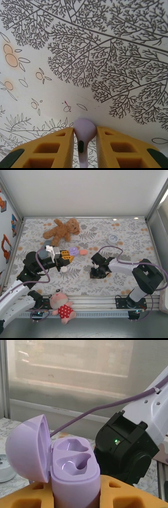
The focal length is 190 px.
The camera is separated from pixel (88, 417) by 89.3 centimetres.
Between the open case @ (73, 467) and pixel (7, 344), the more distant from the lens is pixel (7, 344).
From the viewpoint of this photo, pixel (136, 354) is 74.7 centimetres away.
Measured from the camera, pixel (17, 417) is 100.7 centimetres away.
Checking pixel (44, 438) against pixel (140, 361), the farther from the camera turns out to be pixel (140, 361).
The real-world distance between pixel (7, 344) and the open case @ (73, 467) is approximately 91.0 centimetres.
The scene depth at pixel (66, 432) is 85.8 centimetres.
